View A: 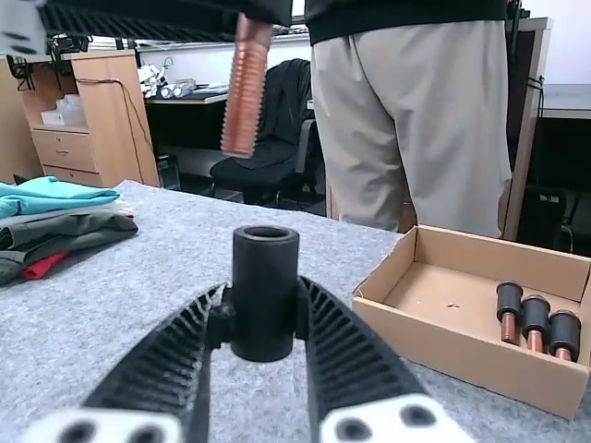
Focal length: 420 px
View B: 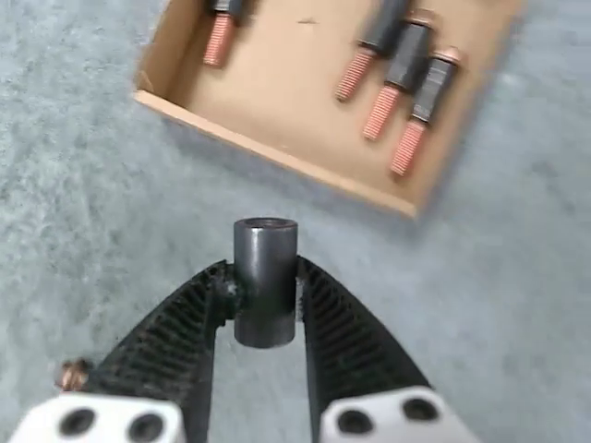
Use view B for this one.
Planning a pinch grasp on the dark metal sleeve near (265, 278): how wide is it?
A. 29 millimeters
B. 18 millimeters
B
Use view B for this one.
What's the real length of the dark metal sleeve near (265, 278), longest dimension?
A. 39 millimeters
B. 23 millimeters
A
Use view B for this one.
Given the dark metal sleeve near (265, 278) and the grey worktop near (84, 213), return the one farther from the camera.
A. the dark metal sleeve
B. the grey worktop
B
